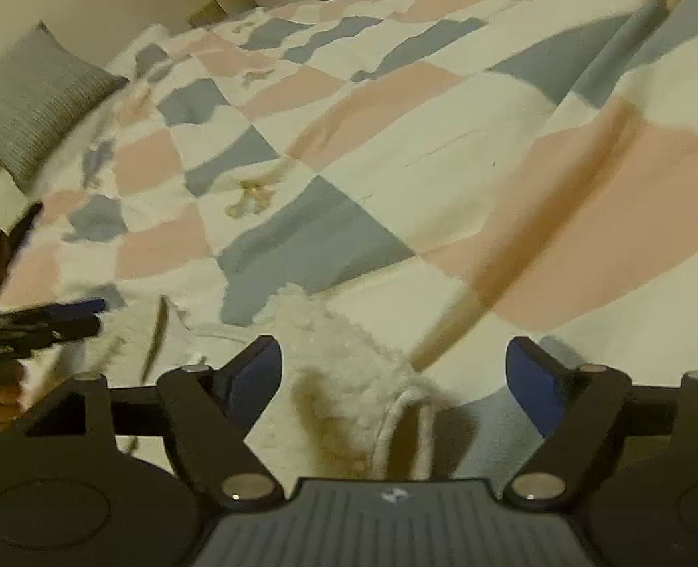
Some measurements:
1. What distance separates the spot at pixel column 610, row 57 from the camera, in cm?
22.9 cm
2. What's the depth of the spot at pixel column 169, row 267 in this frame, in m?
0.460 m
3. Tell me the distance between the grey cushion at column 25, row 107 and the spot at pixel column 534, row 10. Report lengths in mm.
1237 mm
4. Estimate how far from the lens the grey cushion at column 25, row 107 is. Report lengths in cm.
102.6 cm
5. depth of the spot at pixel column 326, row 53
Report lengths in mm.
612 mm
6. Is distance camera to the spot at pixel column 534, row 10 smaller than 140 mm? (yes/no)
no
